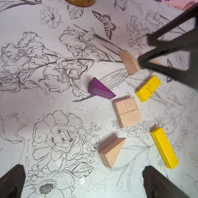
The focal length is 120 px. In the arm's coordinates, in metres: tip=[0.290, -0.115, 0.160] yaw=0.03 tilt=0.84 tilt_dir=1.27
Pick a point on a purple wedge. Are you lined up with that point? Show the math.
Purple wedge: at (100, 89)
Spot straight below the gripper: (56, 157)
Error right in the image ≈ 0.078 m
Error up in the image ≈ 0.127 m
Image right, in the arm's axes = (cos(yaw), sin(yaw)) = (cos(0.03), sin(0.03)) = (1.000, 0.030)
Image up, in the arm's axes = (-sin(yaw), cos(yaw)) = (-0.030, 1.000)
Move = error right × image right + error up × image up = 0.078 × (1.000, 0.030) + 0.127 × (-0.030, 1.000) = (0.074, 0.129) m
New position = tip + move = (0.290, -0.115) + (0.074, 0.129) = (0.364, 0.014) m
Distance to move = √(0.074² + 0.129²) = 0.149 m
Lined up (within 0.02 m)? 0.149 ≥ 0.02, so no
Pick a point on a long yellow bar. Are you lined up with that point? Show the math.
Long yellow bar: at (163, 148)
Spot straight below the gripper: (56, 157)
Error right in the image ≈ 0.258 m
Error up in the image ≈ 0.013 m
Image right, in the arm's axes = (cos(yaw), sin(yaw)) = (cos(0.03), sin(0.03)) = (1.000, 0.030)
Image up, in the arm's axes = (-sin(yaw), cos(yaw)) = (-0.030, 1.000)
Move = error right × image right + error up × image up = 0.258 × (1.000, 0.030) + 0.013 × (-0.030, 1.000) = (0.258, 0.021) m
New position = tip + move = (0.290, -0.115) + (0.258, 0.021) = (0.548, -0.094) m
Distance to move = √(0.258² + 0.021²) = 0.259 m
Lined up (within 0.02 m)? 0.259 ≥ 0.02, so no
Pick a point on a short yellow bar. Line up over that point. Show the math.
Short yellow bar: at (148, 88)
Spot straight below the gripper: (56, 157)
Error right in the image ≈ 0.233 m
Error up in the image ≈ 0.158 m
Image right, in the arm's axes = (cos(yaw), sin(yaw)) = (cos(0.03), sin(0.03)) = (1.000, 0.030)
Image up, in the arm's axes = (-sin(yaw), cos(yaw)) = (-0.030, 1.000)
Move = error right × image right + error up × image up = 0.233 × (1.000, 0.030) + 0.158 × (-0.030, 1.000) = (0.228, 0.165) m
New position = tip + move = (0.290, -0.115) + (0.228, 0.165) = (0.518, 0.050) m
Distance to move = √(0.228² + 0.165²) = 0.281 m
Lined up to begin with (within 0.02 m)? 0.281 ≥ 0.02, so no
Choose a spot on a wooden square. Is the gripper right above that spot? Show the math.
Wooden square: at (126, 114)
Spot straight below the gripper: (56, 157)
Error right in the image ≈ 0.155 m
Error up in the image ≈ 0.084 m
Image right, in the arm's axes = (cos(yaw), sin(yaw)) = (cos(0.03), sin(0.03)) = (1.000, 0.030)
Image up, in the arm's axes = (-sin(yaw), cos(yaw)) = (-0.030, 1.000)
Move = error right × image right + error up × image up = 0.155 × (1.000, 0.030) + 0.084 × (-0.030, 1.000) = (0.152, 0.089) m
New position = tip + move = (0.290, -0.115) + (0.152, 0.089) = (0.442, -0.026) m
Distance to move = √(0.152² + 0.089²) = 0.176 m
Lined up (within 0.02 m)? 0.176 ≥ 0.02, so no
